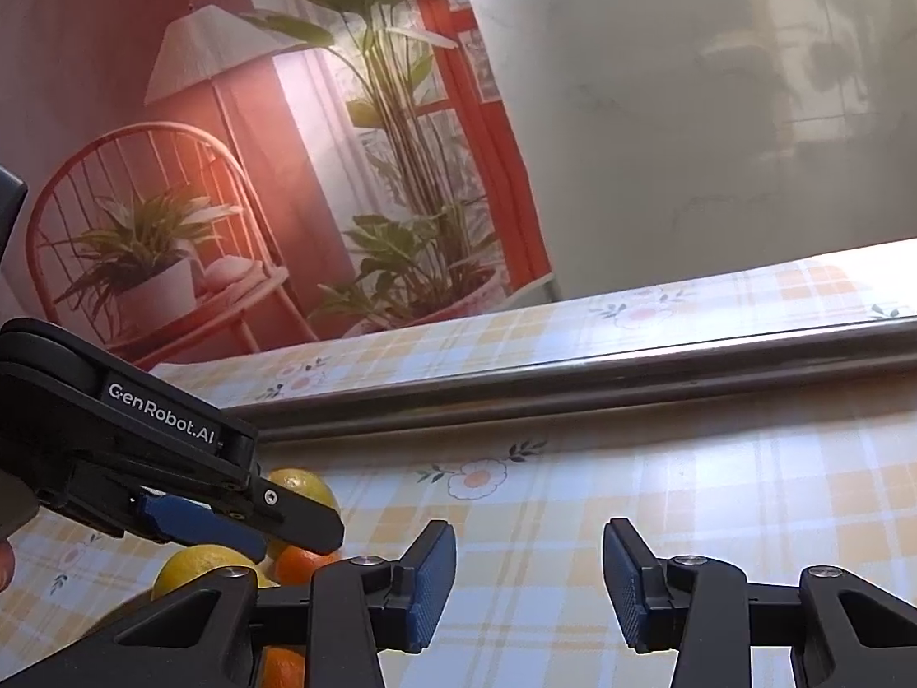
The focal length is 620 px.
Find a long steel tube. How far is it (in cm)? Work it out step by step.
Position in the image: (614, 379)
Opposite edges: (722, 339), (729, 394)
Size in the image = √((729 − 722)² + (394 − 339)²) = 55 px
True size ≈ 2.7 cm
Depth = focal length × true size / size in the image = 620 × 2.7 / 55 = 30.4 cm
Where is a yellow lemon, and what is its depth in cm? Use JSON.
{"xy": [188, 561], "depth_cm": 20.6}
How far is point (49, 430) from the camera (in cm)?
13.6
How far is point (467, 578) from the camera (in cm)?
24.9
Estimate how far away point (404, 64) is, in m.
0.961
